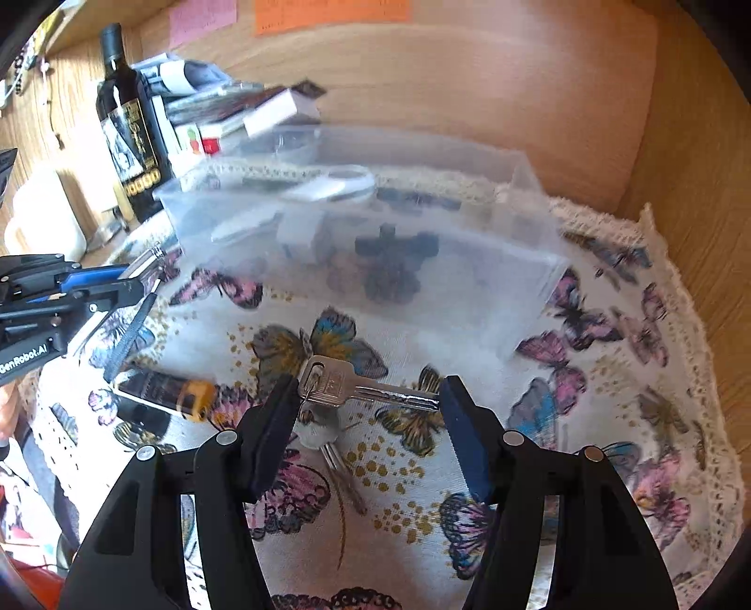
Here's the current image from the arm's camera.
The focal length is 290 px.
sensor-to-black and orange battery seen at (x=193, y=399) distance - 13 cm
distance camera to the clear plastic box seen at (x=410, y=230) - 12 cm
